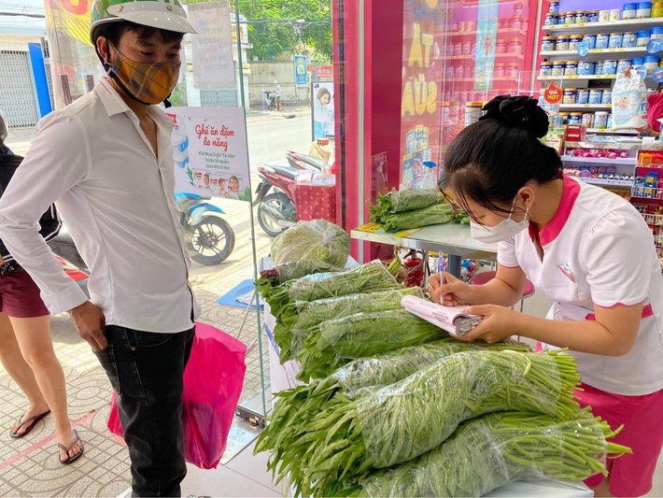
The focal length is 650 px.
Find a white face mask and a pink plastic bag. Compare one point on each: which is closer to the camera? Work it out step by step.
White face mask: at (499, 229), depth ≈ 121.0 cm
Pink plastic bag: at (205, 396), depth ≈ 163.7 cm
Compare the depths: 121.0 < 163.7
Closer to the camera: white face mask
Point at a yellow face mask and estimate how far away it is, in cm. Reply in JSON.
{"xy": [145, 78], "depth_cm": 135.0}
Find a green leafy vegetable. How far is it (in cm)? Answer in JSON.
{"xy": [424, 413], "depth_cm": 92.1}
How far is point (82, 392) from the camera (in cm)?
234.6
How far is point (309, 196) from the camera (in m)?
2.41
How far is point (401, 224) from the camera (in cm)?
215.9
